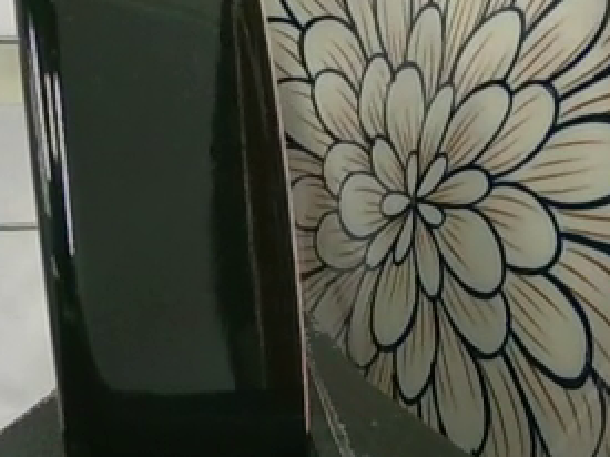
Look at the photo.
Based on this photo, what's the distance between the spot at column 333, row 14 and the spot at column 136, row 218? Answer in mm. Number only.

167

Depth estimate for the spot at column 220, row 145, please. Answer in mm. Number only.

86

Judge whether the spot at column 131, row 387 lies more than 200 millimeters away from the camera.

no

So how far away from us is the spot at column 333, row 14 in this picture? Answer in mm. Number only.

236

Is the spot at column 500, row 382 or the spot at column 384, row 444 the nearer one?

spot at column 384, row 444

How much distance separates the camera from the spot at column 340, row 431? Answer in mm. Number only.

93

